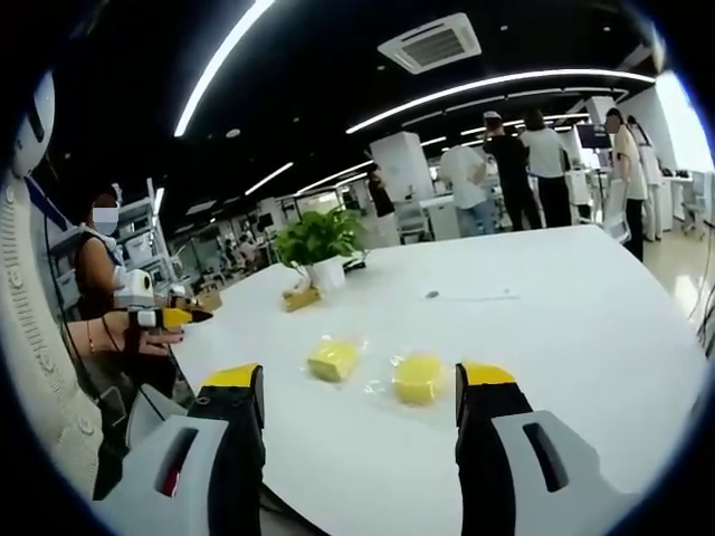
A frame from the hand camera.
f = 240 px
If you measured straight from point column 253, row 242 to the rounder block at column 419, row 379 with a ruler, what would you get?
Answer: 5.86 metres.
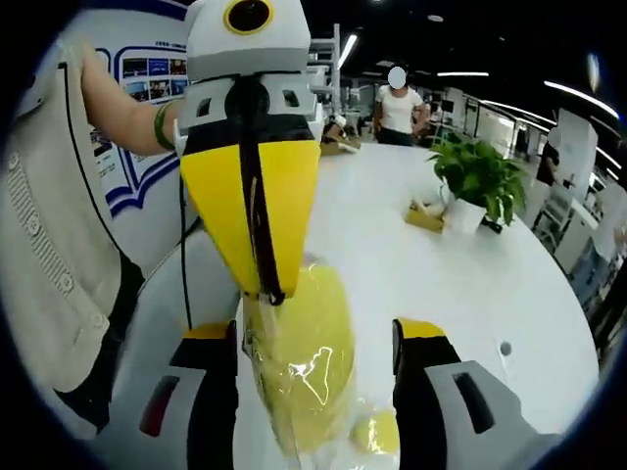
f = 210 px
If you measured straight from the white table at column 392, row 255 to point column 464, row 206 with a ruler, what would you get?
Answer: 0.30 metres.
